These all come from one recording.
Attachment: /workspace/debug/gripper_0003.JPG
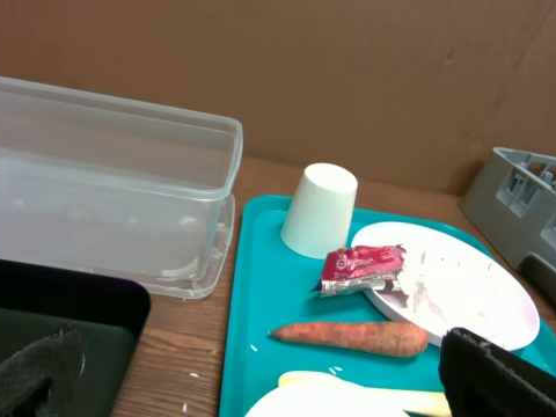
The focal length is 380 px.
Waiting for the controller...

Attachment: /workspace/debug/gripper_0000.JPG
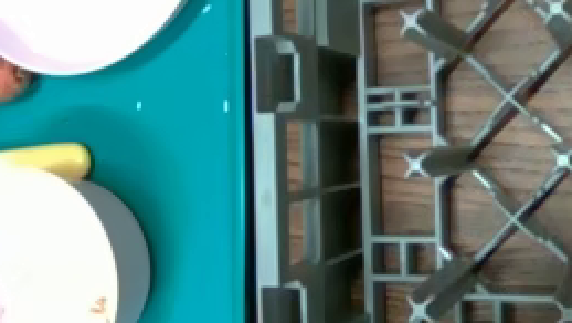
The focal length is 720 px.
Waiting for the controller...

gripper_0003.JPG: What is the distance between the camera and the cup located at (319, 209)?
From where the picture was taken, the cup located at (319, 209) is about 38.2 centimeters away.
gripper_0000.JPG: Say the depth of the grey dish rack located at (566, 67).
The distance between the lens and the grey dish rack located at (566, 67) is 31.4 centimeters.
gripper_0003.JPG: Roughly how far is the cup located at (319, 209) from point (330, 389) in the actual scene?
The distance of the cup located at (319, 209) from point (330, 389) is about 19.4 centimeters.
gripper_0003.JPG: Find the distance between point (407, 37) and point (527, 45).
The actual distance between point (407, 37) and point (527, 45) is close to 16.7 centimeters.
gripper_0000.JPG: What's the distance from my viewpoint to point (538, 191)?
The image puts point (538, 191) at a depth of 31.6 centimeters.
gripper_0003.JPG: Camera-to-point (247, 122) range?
Along the camera's viewing axis, point (247, 122) is 59.2 centimeters out.
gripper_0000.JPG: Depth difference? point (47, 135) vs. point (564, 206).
Depth-wise, point (47, 135) exceeds point (564, 206) by 13.2 centimeters.
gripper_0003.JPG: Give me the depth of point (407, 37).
Seen from the camera, point (407, 37) lies at a depth of 52.3 centimeters.
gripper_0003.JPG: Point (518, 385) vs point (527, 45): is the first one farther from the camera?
no
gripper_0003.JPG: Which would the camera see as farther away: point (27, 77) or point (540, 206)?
When point (27, 77) and point (540, 206) are compared by camera distance, the farther is point (27, 77).
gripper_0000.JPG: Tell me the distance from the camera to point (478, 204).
From the lens, point (478, 204) is about 33.4 centimeters away.
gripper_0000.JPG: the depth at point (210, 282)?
Along the camera's viewing axis, point (210, 282) is 40.2 centimeters out.
